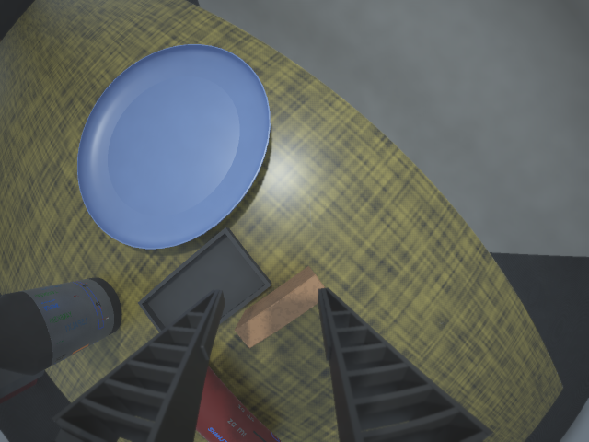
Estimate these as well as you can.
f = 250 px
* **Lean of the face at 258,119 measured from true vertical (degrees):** 64 degrees
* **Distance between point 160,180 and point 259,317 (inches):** 6.2 inches
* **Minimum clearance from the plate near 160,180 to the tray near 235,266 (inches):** 0.3 inches
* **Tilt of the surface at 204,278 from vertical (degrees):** 90 degrees
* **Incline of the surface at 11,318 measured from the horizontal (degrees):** 61 degrees
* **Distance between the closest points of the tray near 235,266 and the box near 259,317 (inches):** 0.2 inches
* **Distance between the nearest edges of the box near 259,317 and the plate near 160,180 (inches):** 2.9 inches
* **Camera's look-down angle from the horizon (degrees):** 86 degrees
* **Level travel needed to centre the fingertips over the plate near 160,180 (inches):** 6.5 inches
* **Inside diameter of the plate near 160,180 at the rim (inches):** 8.2 inches
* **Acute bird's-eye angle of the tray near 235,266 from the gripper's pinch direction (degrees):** 37 degrees
